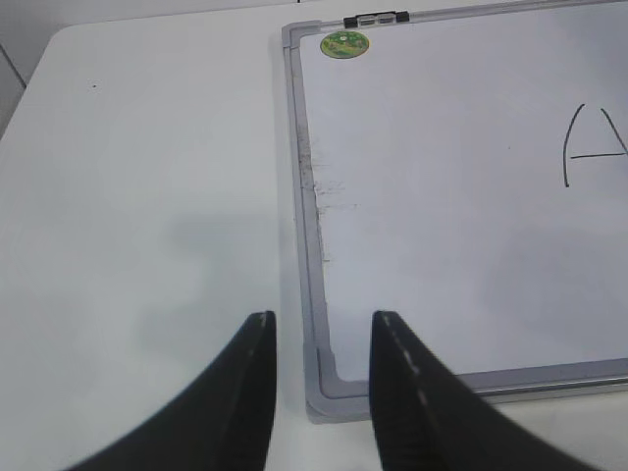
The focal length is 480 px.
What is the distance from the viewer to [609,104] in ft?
1.399

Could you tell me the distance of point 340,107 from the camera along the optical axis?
1.484ft

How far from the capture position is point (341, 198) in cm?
38.7

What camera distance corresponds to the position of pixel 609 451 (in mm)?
270

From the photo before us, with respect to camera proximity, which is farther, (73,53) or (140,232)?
(73,53)

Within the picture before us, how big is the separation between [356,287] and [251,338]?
0.793ft

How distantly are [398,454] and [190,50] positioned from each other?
51.9cm

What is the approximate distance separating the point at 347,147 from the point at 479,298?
171 mm

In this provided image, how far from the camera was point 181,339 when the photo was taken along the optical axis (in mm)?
328

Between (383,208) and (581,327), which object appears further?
(383,208)

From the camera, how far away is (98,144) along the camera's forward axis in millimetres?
450

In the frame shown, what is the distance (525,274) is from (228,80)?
1.099ft

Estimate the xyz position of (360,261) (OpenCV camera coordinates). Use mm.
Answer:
(34, 31, 350)

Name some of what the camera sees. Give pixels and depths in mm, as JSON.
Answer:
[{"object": "white table", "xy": [137, 196], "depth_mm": 408}]

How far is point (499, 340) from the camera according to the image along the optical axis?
306mm

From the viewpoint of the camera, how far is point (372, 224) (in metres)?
0.369

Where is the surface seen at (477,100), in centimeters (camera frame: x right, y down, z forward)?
(14.9, -10.8, 44.3)

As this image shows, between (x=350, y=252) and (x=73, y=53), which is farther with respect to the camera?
(x=73, y=53)
